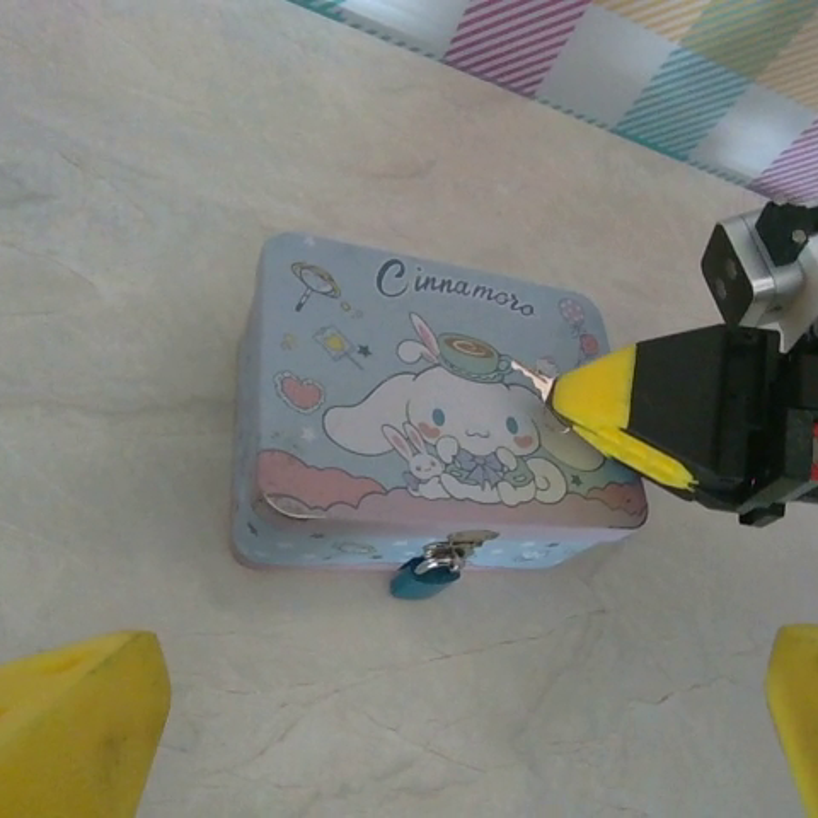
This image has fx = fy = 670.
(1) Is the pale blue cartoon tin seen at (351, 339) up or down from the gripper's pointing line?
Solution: Move down.
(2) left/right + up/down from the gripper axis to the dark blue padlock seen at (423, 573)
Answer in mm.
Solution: The gripper should go 16 mm left and 116 mm down.
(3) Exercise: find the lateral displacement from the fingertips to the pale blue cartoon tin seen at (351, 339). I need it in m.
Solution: Best guess: 0.04 m left.
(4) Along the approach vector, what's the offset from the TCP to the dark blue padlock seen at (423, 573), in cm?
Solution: Around 16 cm to go.
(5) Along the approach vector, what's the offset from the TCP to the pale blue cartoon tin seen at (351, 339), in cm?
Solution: 19 cm from the fingertips.
